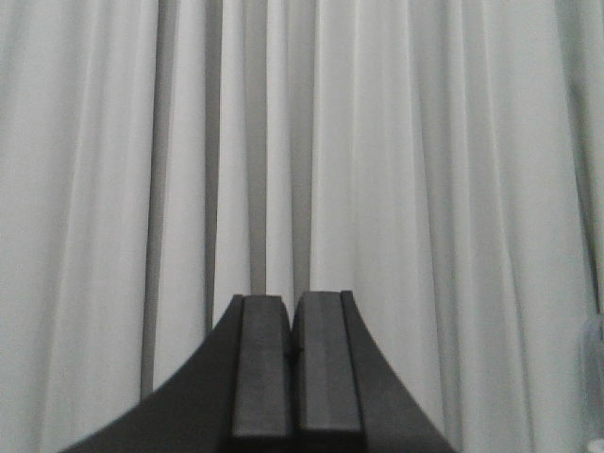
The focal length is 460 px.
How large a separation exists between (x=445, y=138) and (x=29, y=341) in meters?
0.80

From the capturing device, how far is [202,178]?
2.668 feet

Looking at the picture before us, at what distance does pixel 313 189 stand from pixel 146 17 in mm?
452

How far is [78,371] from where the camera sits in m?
0.76

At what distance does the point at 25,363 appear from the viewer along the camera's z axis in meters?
0.76

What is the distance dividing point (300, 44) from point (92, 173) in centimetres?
45.4

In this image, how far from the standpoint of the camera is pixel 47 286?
0.78m

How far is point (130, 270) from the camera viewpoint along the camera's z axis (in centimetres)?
77.1

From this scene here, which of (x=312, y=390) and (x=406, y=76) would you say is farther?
(x=406, y=76)

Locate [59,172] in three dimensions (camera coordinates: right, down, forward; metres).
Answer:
(-0.400, -0.064, 0.817)

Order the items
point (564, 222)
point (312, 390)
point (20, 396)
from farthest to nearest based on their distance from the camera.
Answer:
point (564, 222) → point (20, 396) → point (312, 390)

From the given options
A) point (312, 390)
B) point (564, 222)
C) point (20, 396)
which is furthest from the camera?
point (564, 222)

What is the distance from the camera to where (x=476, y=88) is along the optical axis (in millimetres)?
872

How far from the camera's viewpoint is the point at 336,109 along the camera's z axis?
84.4 centimetres

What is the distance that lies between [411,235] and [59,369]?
614 millimetres

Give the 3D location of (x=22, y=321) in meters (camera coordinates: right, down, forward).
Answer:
(-0.436, 0.183, 0.766)

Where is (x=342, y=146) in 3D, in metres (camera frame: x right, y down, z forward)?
(0.092, -0.110, 0.828)

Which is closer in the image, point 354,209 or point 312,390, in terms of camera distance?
point 312,390

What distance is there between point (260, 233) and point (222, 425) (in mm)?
743

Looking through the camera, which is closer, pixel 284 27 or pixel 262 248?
pixel 262 248

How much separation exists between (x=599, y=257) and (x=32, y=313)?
968 mm

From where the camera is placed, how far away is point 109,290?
30.37 inches

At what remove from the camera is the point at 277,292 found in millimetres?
794
